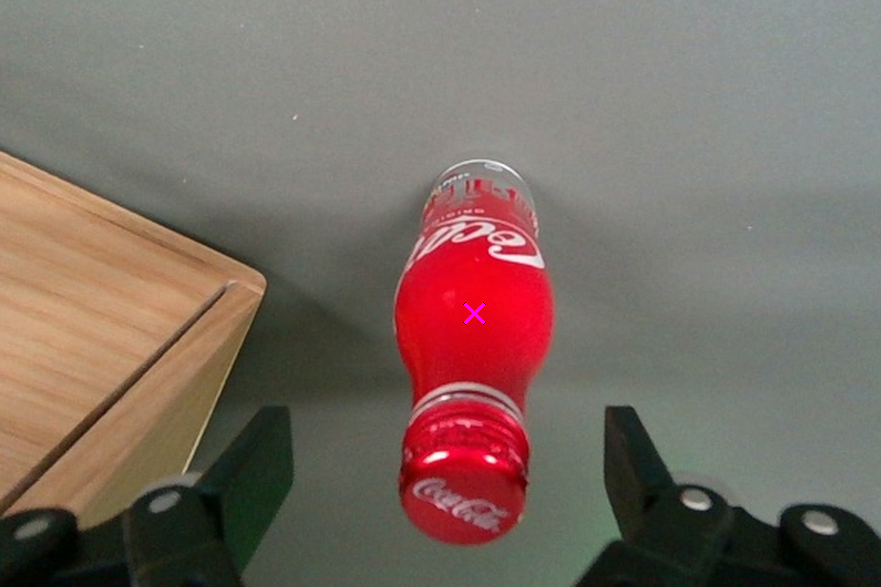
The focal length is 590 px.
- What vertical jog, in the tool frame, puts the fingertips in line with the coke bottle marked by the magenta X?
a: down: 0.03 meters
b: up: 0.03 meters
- b
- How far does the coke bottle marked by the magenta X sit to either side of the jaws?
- right: 0.01 meters
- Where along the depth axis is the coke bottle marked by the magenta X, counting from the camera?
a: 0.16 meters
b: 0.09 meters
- a
